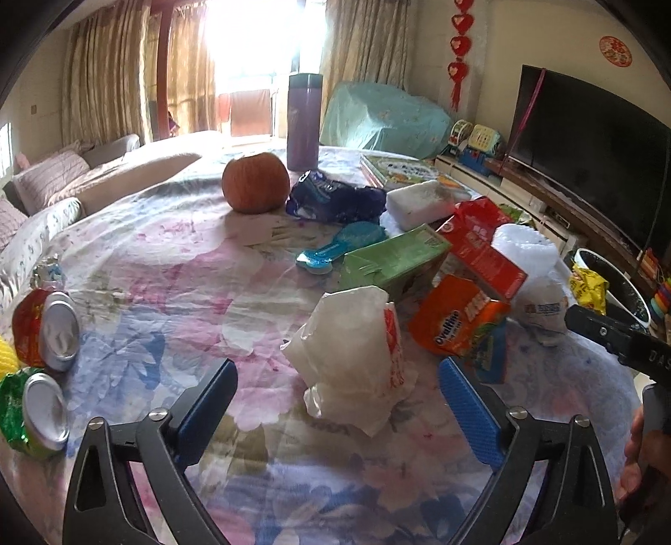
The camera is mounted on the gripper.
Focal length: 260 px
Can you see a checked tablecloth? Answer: nope
Give a pixel on a floral tablecloth, and its distance along the optical axis in inches. Answer: [176, 268], 10 in
Where in the image do you see a crumpled white plastic bag, and how far from the camera (in inches)? Answer: [357, 356], 5 in
